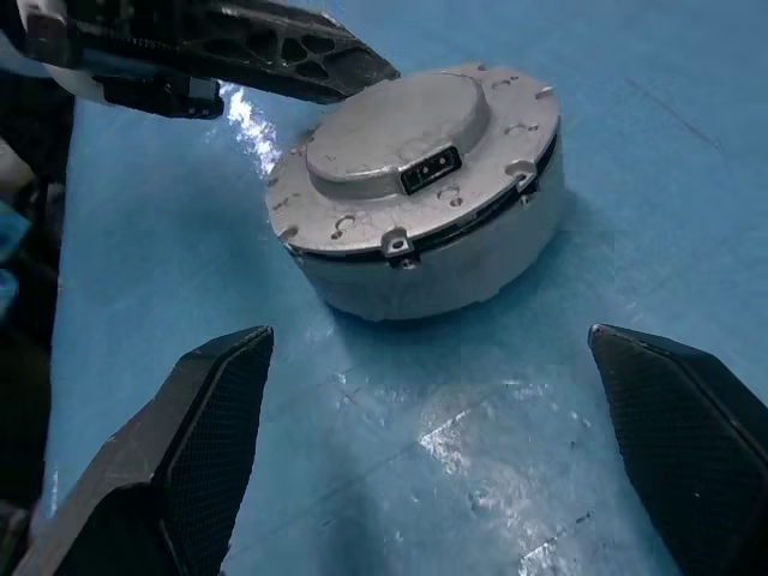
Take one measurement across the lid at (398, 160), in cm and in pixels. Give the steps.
Physical span ~ 8.2 cm
Opposite edges: (267, 204), (558, 107)
Span in the image = sqrt((558 - 267)**2 + (204 - 107)**2) = 307 px
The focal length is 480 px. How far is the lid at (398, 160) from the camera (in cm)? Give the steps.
Depth = focal length * physical span / span in the image = 480 * 8.2 / 307 = 12.8 cm
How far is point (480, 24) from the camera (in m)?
0.24
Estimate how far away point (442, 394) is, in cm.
12.5
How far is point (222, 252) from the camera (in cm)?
19.3
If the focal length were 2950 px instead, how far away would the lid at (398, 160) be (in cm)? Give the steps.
Depth = focal length * physical span / span in the image = 2950 * 8.2 / 307 = 78.8 cm
